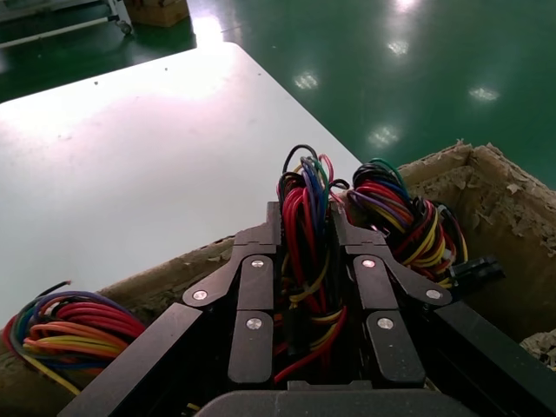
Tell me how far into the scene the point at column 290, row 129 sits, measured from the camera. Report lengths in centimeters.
67.7

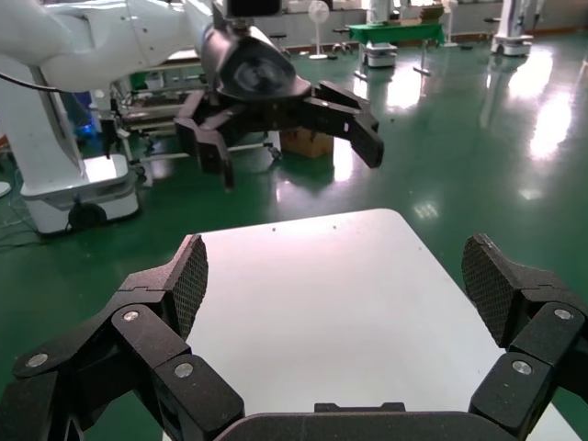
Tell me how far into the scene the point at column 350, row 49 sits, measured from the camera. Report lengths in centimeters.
676.3

